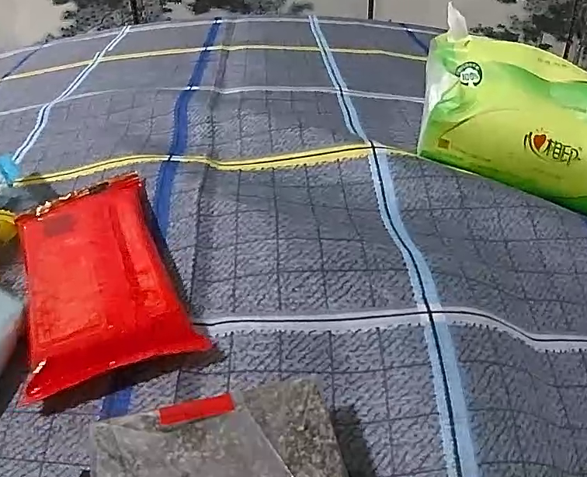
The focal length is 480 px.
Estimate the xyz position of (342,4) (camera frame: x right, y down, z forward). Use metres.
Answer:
(0.122, -0.521, 0.963)

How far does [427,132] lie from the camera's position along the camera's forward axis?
9.57 inches

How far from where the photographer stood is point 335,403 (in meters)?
0.134

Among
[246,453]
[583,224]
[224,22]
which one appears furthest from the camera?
[224,22]

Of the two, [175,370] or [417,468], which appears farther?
[175,370]

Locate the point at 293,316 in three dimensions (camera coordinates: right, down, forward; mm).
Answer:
(0, 26, 160)

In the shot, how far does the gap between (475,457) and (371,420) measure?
0.111 ft

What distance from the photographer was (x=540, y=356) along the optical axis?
0.154 m

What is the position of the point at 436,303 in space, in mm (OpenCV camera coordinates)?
(51, 21, 164)

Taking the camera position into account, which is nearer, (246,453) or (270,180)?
(246,453)

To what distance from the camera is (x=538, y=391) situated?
0.142m

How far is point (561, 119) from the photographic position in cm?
21.4

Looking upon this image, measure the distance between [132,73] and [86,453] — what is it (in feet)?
1.074

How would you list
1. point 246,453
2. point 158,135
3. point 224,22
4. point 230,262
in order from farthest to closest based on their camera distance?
point 224,22 > point 158,135 > point 230,262 > point 246,453

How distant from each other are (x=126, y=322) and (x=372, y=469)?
0.088 m

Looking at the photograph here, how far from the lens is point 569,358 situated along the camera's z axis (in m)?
0.155

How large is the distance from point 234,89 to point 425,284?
0.706 ft

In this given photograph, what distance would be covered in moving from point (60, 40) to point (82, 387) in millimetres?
508

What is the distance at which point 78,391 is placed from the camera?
13.6 centimetres

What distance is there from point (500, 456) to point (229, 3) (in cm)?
98.9

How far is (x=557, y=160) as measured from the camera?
21.7 centimetres

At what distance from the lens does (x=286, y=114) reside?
0.955 feet

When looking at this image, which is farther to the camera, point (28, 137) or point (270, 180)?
point (28, 137)
